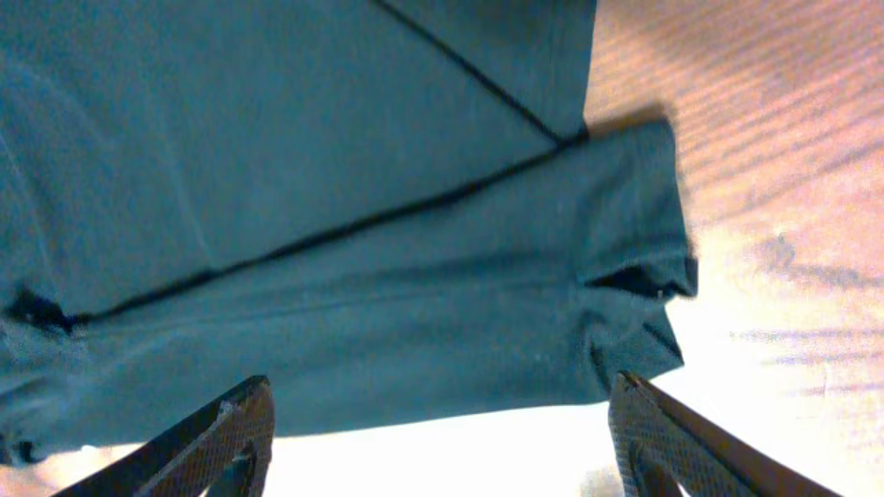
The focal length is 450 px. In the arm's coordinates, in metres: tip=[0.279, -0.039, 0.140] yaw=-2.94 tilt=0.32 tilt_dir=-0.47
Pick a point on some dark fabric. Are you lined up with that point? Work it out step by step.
Dark fabric: pixel (323, 153)
Going straight down, the gripper lands at: (511, 248)
Error right in the picture ≈ -0.108 m
Error up in the picture ≈ 0.048 m
Picture right, in the arm's axes = (cos(yaw), sin(yaw)) = (cos(-2.94), sin(-2.94)) = (-0.980, -0.200)
Picture up, in the arm's axes = (-sin(yaw), cos(yaw)) = (0.200, -0.980)
Move = error right × picture right + error up × picture up = -0.108 × (-0.980, -0.200) + 0.048 × (0.200, -0.980) = (0.115, -0.025) m
Target = tip + move = (0.279, -0.039) + (0.115, -0.025) = (0.394, -0.064) m
Length of the move = √(0.115² + (-0.025)²) = 0.118 m
Lined up (within 0.02 m)? 0.118 ≥ 0.02, so no
